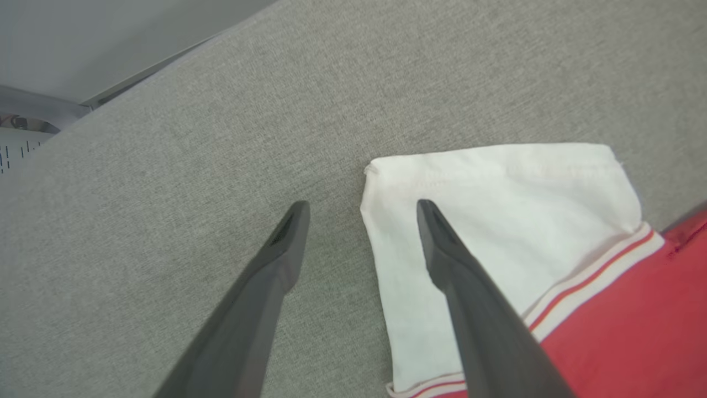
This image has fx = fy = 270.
The distance between the lens and the spot at (x=297, y=299) is 14.2 cm.
Measured from the camera, the spot at (x=593, y=41) is 13.9 cm away.
The z-distance from the camera to the spot at (x=238, y=82) is 14.8 cm.
Seen from the camera, the spot at (x=516, y=268) lies at a depth of 13.7 cm.
From the spot at (x=646, y=46) to the spot at (x=593, y=41) it is 3.1 cm.
From where the picture was taken, the spot at (x=634, y=201) is about 13.0 cm away.
In camera coordinates, the spot at (x=646, y=46) has a depth of 13.6 cm.
Going straight from the spot at (x=516, y=268) to the spot at (x=238, y=82) covers 17.9 cm.
